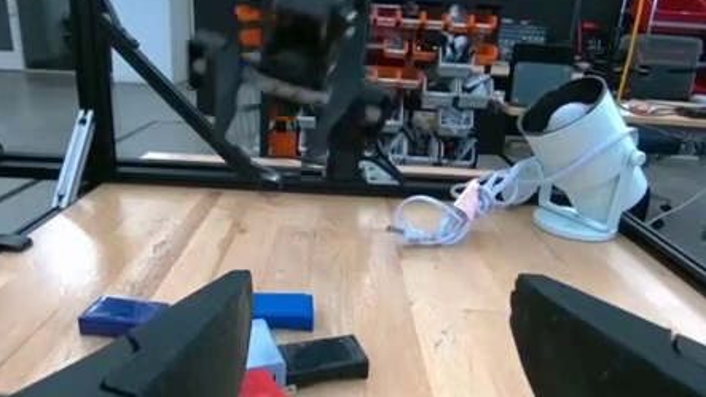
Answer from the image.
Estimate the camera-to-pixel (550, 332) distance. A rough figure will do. 9cm.
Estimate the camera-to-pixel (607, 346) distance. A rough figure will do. 8cm.
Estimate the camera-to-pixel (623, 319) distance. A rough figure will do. 8cm.
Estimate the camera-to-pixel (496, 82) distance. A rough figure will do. 230cm.
